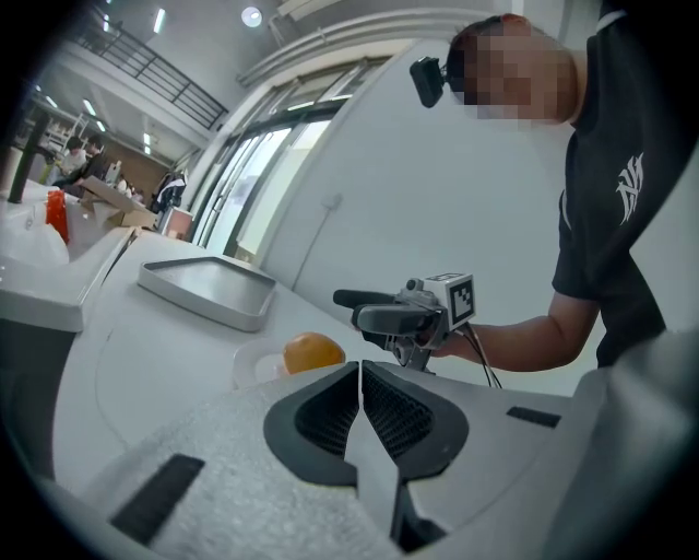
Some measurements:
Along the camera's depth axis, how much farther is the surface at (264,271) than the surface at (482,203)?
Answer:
0.326 m.
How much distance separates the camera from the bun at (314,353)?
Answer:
0.198 m.
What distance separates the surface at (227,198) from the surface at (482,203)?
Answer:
2.741 m.
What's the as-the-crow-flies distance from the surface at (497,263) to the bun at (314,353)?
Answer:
0.759 m.
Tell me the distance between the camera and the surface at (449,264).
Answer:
0.618 m.
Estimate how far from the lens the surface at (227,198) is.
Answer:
1.831 m.
